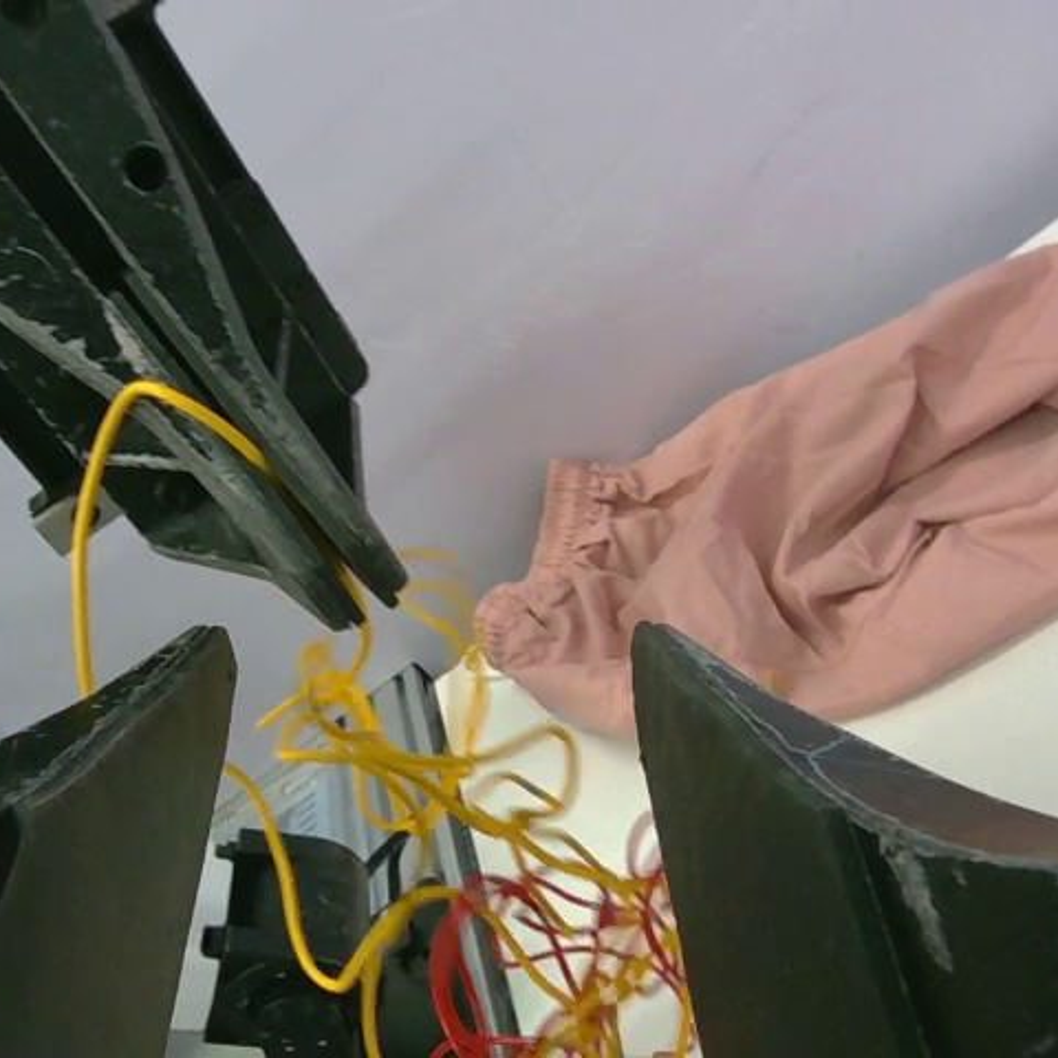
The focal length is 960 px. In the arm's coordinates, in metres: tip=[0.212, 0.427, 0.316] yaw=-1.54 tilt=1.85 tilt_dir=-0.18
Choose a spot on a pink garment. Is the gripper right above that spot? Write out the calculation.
Pink garment: at (918, 490)
Spot straight below the gripper: (426, 639)
Error right in the image ≈ 0.118 m
Error up in the image ≈ 0.325 m
Image right, in the arm's axes = (cos(yaw), sin(yaw)) = (cos(-1.54), sin(-1.54)) = (0.031, -1.000)
Image up, in the arm's axes = (-sin(yaw), cos(yaw)) = (1.000, 0.031)
Move = error right × image right + error up × image up = 0.118 × (0.031, -1.000) + 0.325 × (1.000, 0.031) = (0.329, -0.108) m
Goal = tip + move = (0.212, 0.427) + (0.329, -0.108) = (0.541, 0.319) m
Distance to move = √(0.329² + (-0.108)²) = 0.346 m
Lined up (within 0.02 m)? 0.346 ≥ 0.02, so no
